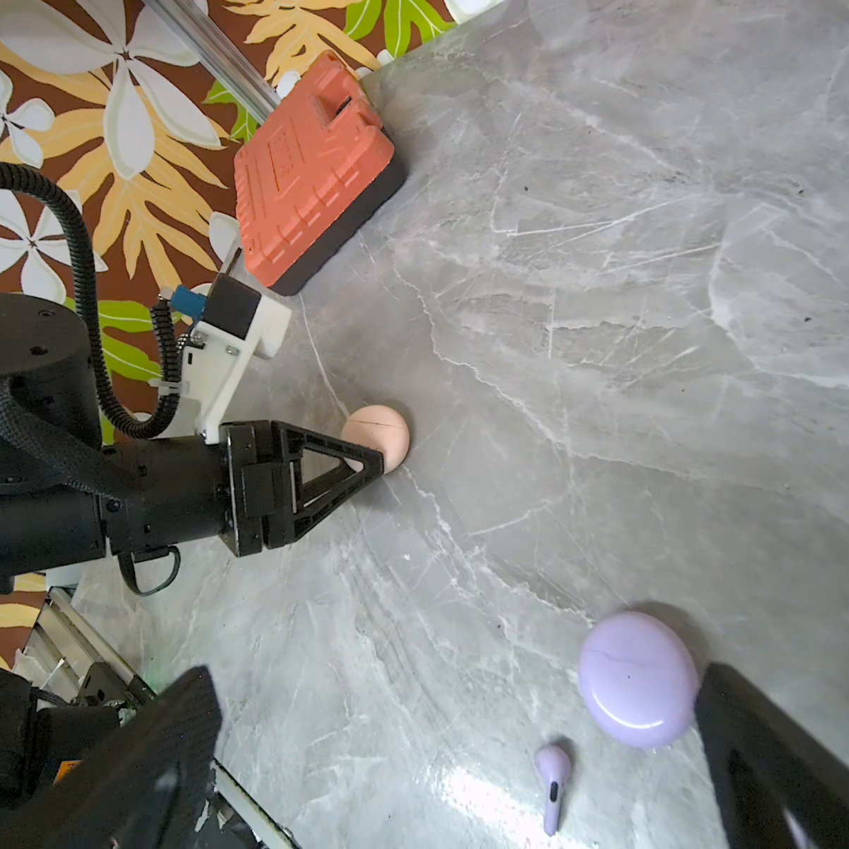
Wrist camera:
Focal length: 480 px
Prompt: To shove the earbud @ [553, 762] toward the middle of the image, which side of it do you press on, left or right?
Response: right

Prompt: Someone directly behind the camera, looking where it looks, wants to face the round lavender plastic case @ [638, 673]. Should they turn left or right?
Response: right

